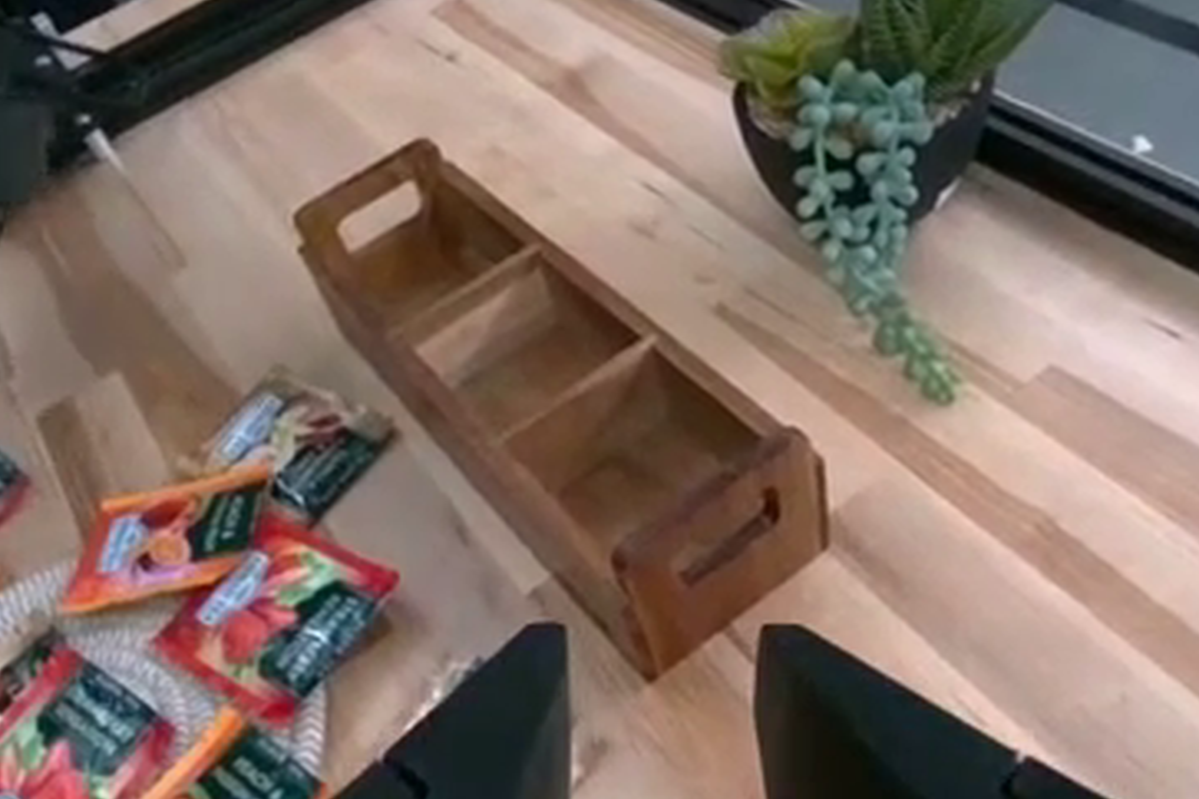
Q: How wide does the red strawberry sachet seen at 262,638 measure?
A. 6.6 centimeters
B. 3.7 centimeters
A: A
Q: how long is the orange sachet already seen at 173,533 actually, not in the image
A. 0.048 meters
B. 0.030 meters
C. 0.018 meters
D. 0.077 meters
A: D
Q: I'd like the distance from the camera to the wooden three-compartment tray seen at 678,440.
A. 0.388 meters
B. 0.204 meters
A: A
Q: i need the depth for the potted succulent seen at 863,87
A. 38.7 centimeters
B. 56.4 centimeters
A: A
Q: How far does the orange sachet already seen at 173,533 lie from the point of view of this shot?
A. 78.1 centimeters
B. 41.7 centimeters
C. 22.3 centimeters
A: B
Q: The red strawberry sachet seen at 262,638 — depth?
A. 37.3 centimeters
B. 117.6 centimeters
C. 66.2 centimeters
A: A
